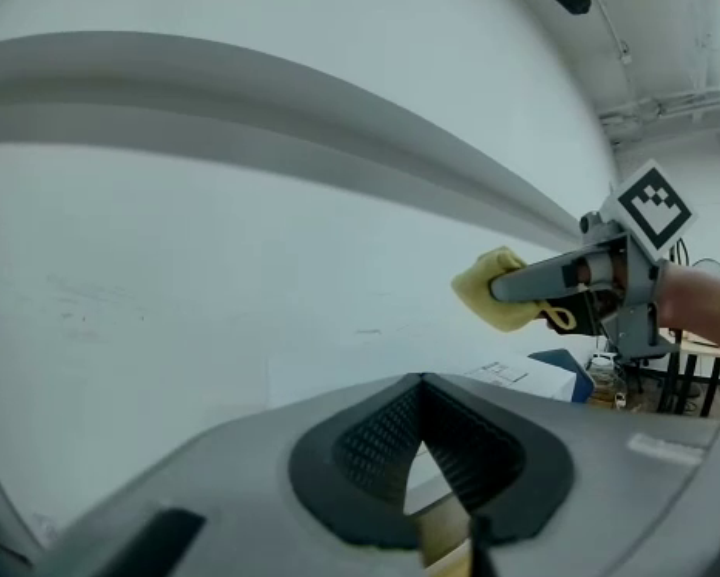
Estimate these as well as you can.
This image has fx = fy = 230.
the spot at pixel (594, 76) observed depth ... 0.947 metres
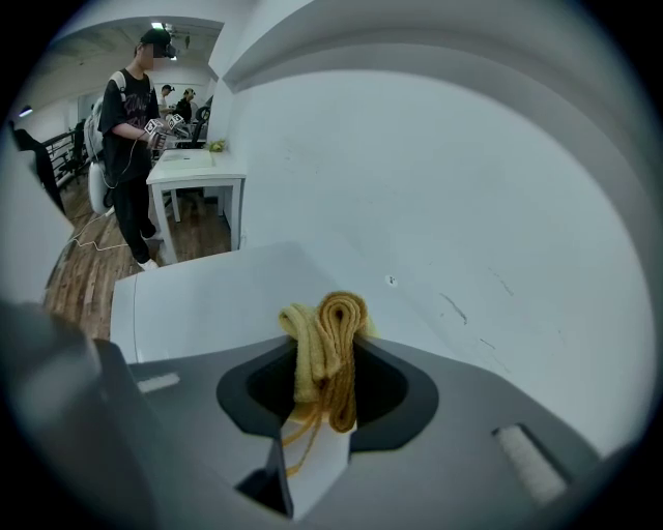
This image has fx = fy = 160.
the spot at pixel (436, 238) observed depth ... 0.260 metres
